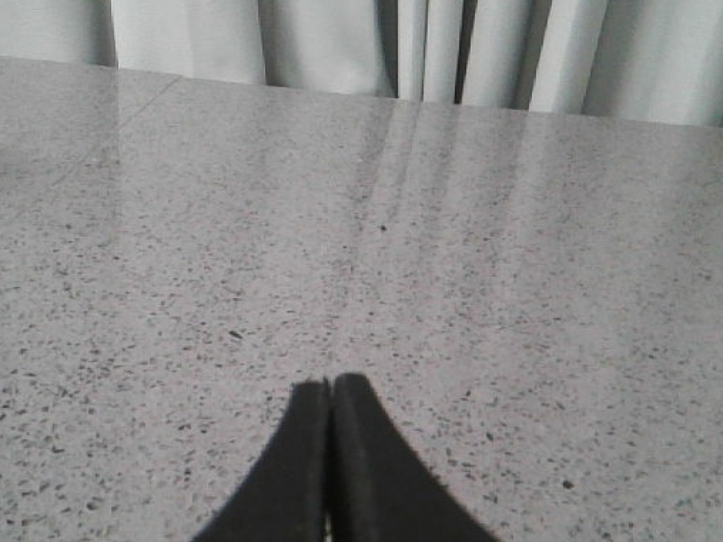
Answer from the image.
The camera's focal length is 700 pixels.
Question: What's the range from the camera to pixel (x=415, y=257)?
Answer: 34.1 centimeters

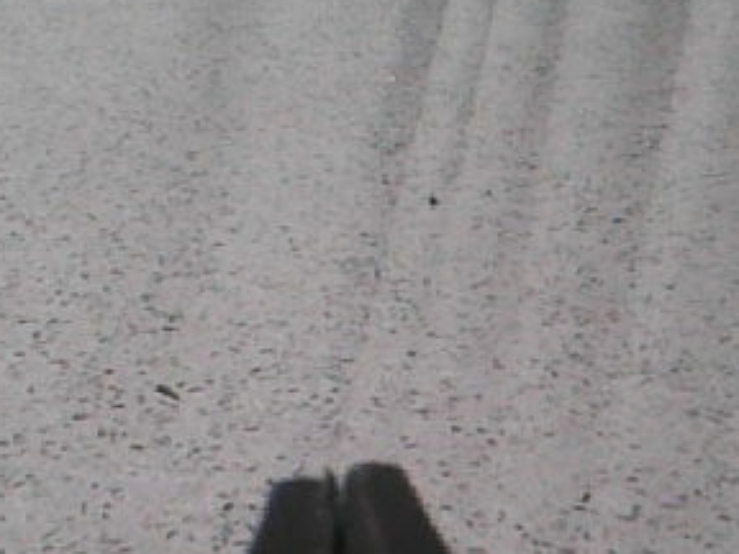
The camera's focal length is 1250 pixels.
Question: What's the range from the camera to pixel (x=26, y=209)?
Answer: 34.0 centimeters

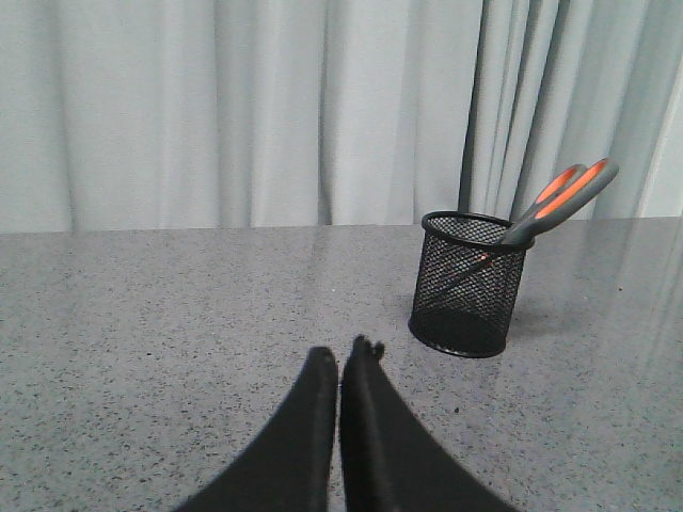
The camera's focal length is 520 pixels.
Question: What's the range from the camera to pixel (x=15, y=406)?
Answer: 30.9 centimeters

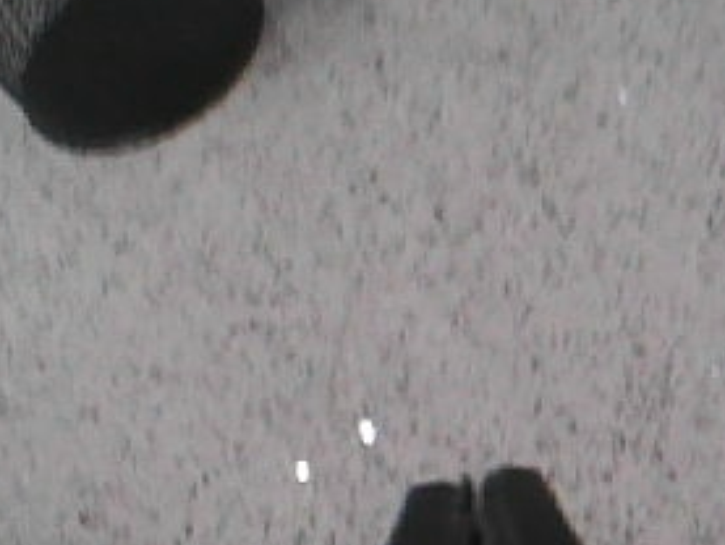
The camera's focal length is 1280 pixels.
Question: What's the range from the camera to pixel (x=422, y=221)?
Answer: 33.6 centimeters

